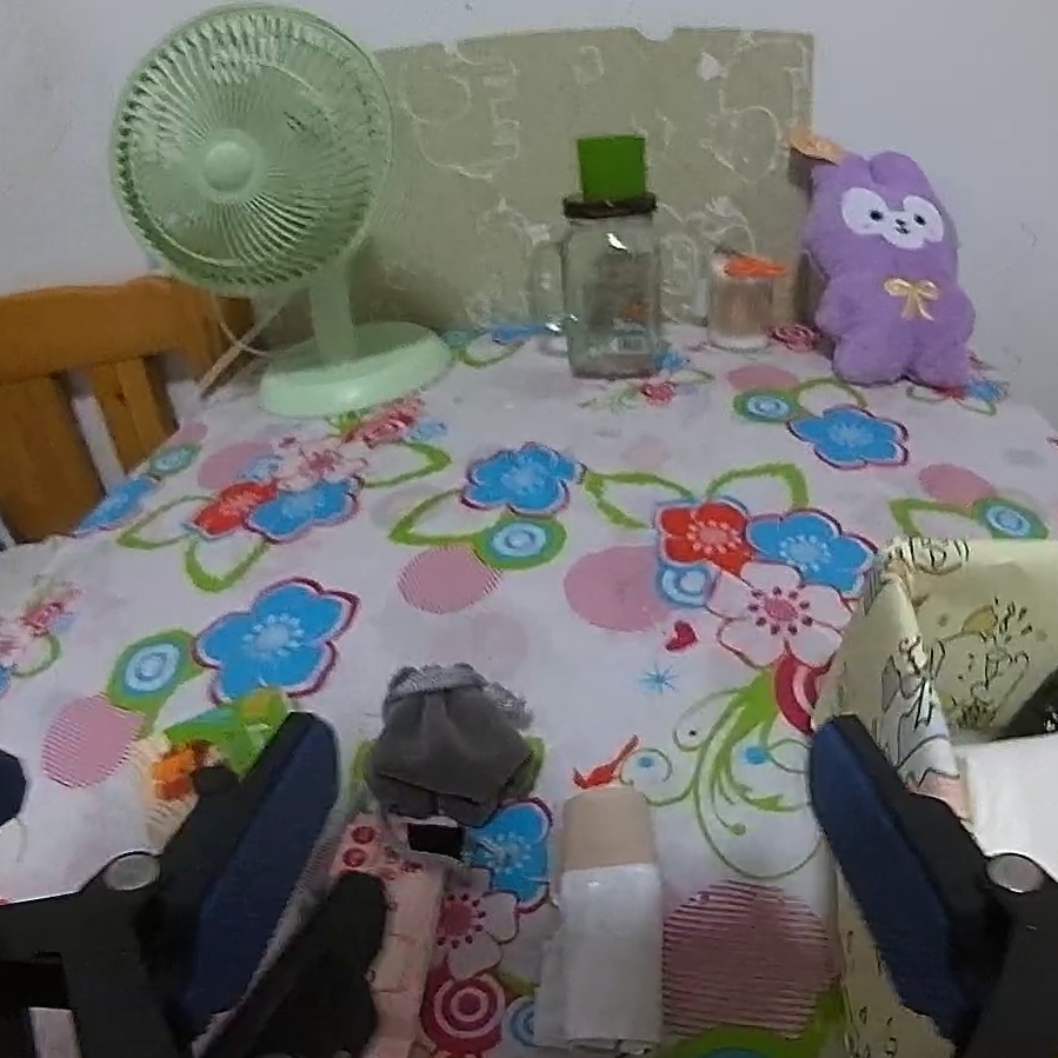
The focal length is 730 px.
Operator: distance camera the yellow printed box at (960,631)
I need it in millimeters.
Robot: 206 mm
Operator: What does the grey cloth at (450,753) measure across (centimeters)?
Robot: 5.3 cm
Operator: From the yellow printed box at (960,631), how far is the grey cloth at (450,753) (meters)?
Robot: 0.171 m
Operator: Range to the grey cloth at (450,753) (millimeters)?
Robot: 231 mm
